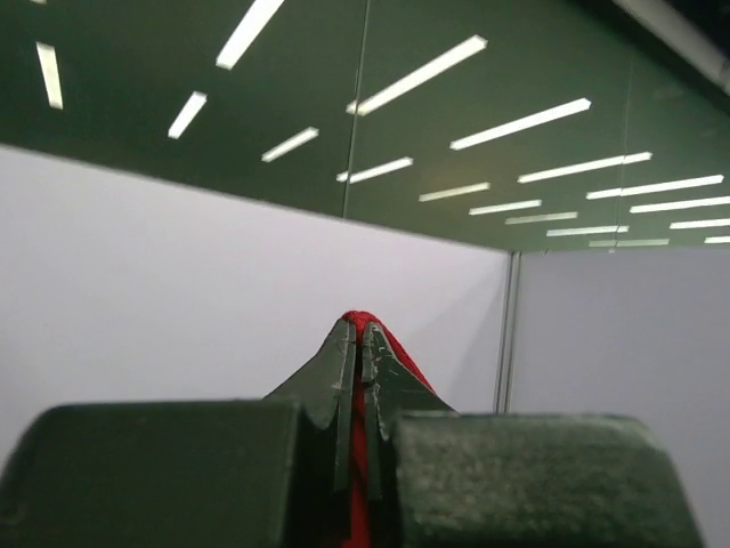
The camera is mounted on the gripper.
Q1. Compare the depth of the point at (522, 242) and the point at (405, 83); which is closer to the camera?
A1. the point at (405, 83)

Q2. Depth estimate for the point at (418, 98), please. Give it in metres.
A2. 2.10 m

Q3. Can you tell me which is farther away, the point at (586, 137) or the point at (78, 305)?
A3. the point at (586, 137)

